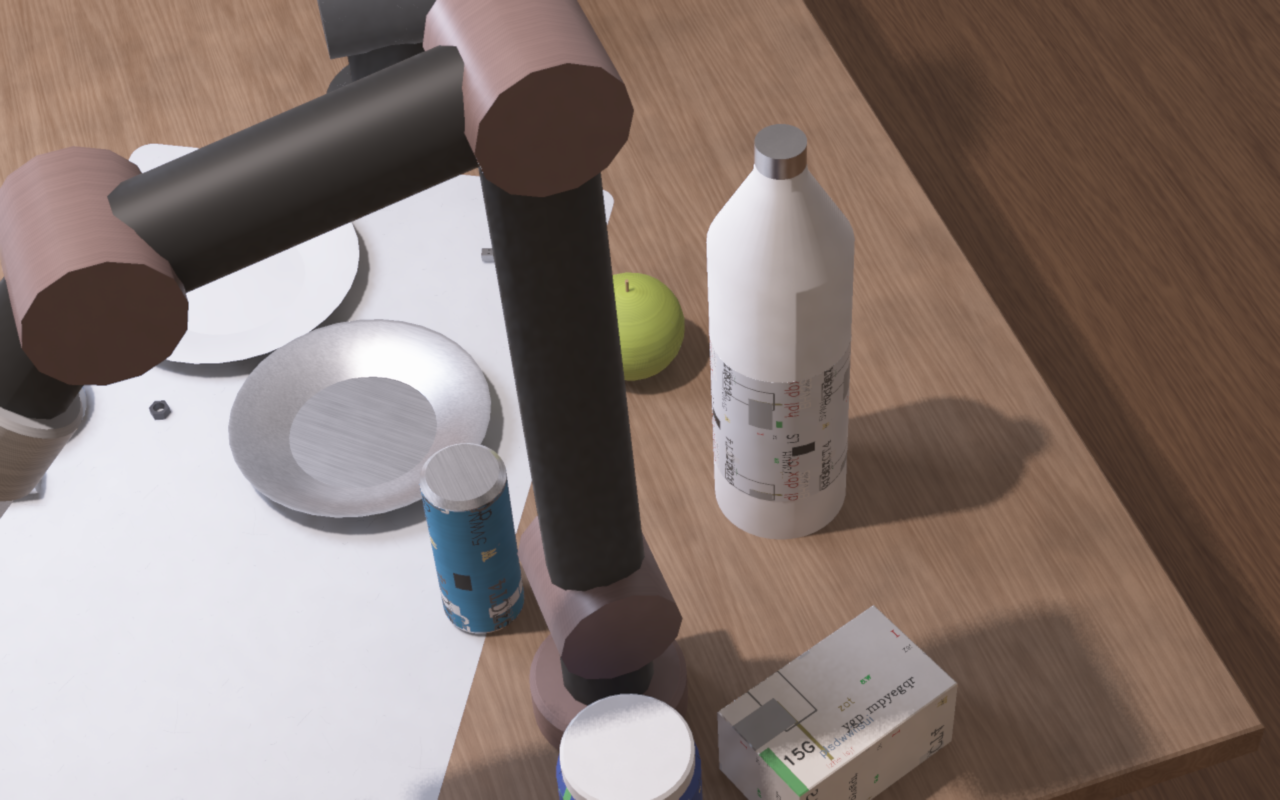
Which is nearer to us in this shot, the nut @ (158, 406) or the can @ (473, 537)? Reply in plain English.
Out of the nut @ (158, 406) and the can @ (473, 537), closest to the camera is the can.

Which is nearer to us in this shot, the spot at pixel (779, 280) or the plate @ (355, 416)? Reply in plain English.
Out of the spot at pixel (779, 280) and the plate @ (355, 416), closest to the camera is the spot at pixel (779, 280).

Which is nearer to us in this shot, the box @ (839, 718) or the spot at pixel (359, 447)? Reply in plain English.
Out of the box @ (839, 718) and the spot at pixel (359, 447), closest to the camera is the box @ (839, 718).

Which is nearer to us in this shot, the spot at pixel (308, 411) or the spot at pixel (268, 171)? Reply in plain English.
Out of the spot at pixel (308, 411) and the spot at pixel (268, 171), closest to the camera is the spot at pixel (268, 171).

Which is nearer to us in this shot, the spot at pixel (974, 140) or the spot at pixel (694, 315)? Reply in plain English.
Out of the spot at pixel (974, 140) and the spot at pixel (694, 315), closest to the camera is the spot at pixel (694, 315).

Looking at this photo, what's the depth of the spot at pixel (453, 447)? Reply in plain English.
Relative to the camera, the spot at pixel (453, 447) sits at a depth of 1.3 m.

If you measured straight from the spot at pixel (974, 140) to the plate @ (355, 416) with a ruler, what would you get? Reply in plain English.
Between the spot at pixel (974, 140) and the plate @ (355, 416), the distance is 1.5 m.

